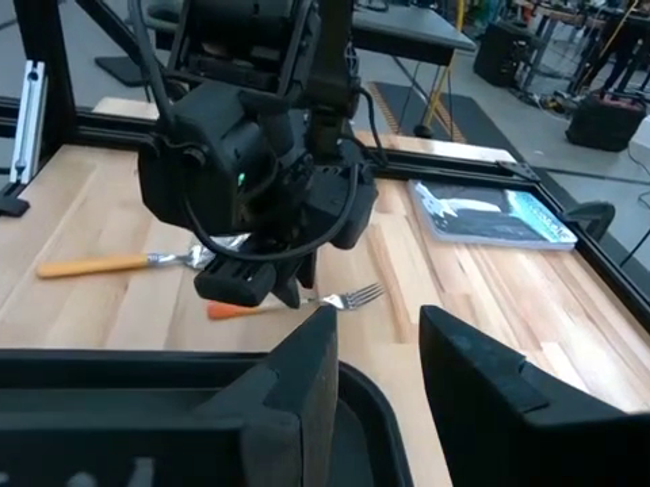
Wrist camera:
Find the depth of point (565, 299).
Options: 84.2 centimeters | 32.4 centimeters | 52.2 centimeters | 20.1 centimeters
52.2 centimeters
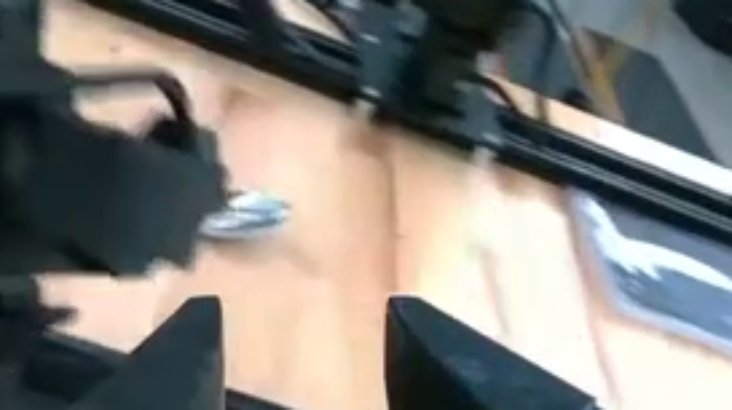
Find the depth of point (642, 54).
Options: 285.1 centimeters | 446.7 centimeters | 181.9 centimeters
446.7 centimeters
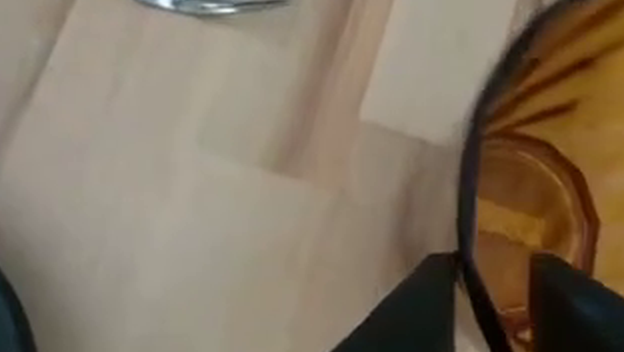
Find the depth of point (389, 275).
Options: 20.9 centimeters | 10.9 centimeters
20.9 centimeters
